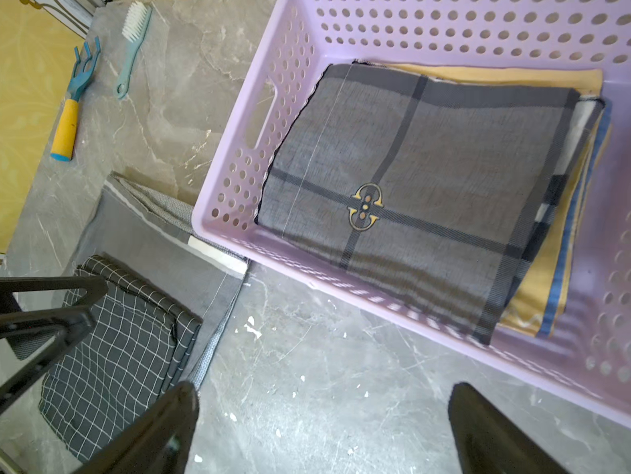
Query: What would you say the width of the grey cloth at x=412, y=167 is (centimetres)? A rough figure will do.
Result: 22
Query: i need the depth for the black checked cloth at x=124, y=367
Report lengths in centimetres. A rough figure will do.
Result: 32
Query: how far away is the yellow cloth at x=586, y=81 from the camera in this shot
Report lengths in centimetres. A rough figure will do.
Result: 23
